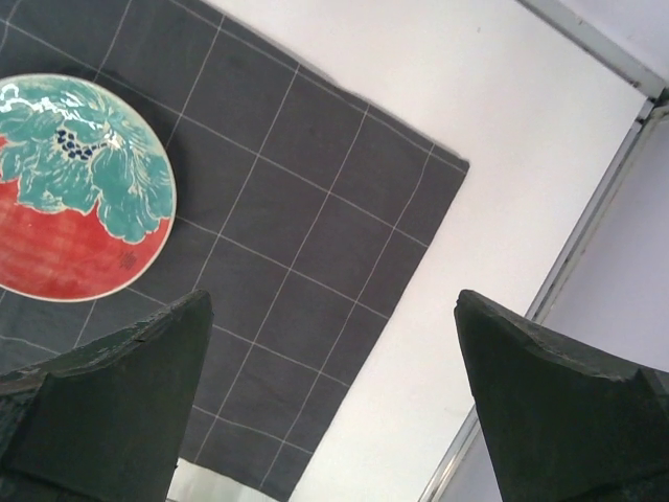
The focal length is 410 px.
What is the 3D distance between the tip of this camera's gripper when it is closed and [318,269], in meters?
0.321

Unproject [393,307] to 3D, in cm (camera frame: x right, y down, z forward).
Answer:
(6.7, 6.9, 49.1)

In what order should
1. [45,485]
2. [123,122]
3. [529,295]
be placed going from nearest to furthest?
[45,485]
[123,122]
[529,295]

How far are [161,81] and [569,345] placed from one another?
442mm

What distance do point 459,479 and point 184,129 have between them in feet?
1.833

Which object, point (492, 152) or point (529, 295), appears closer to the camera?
point (492, 152)

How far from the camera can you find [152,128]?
418 mm

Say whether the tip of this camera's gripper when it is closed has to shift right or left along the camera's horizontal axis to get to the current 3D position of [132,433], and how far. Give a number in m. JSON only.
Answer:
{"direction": "left", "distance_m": 0.044}

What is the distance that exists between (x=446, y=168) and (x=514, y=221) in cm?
11.1

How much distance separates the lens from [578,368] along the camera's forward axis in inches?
3.07

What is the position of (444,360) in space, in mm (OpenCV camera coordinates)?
(135, 138, 514)

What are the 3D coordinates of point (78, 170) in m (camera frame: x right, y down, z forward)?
(-0.260, -0.080, 0.407)

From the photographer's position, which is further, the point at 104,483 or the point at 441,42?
the point at 441,42

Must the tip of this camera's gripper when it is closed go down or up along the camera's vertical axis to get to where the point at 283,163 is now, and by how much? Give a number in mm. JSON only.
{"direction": "up", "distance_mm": 112}

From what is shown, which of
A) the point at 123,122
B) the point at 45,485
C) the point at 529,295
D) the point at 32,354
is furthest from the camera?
the point at 529,295

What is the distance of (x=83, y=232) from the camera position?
0.415m

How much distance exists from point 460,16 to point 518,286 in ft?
1.072

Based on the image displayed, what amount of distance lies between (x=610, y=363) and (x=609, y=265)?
0.505 metres

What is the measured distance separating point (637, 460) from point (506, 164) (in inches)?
18.64

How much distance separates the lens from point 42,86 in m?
0.378

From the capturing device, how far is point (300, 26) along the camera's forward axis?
0.430 meters

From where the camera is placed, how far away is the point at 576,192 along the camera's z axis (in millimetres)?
509

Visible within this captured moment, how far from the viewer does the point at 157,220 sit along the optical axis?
0.415 metres

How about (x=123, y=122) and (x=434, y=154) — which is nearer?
(x=123, y=122)

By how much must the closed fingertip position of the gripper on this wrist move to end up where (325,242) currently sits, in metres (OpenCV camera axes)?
(-0.012, -0.027, 0.316)

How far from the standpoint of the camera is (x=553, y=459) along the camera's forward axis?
0.083 metres

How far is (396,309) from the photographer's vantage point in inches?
19.42
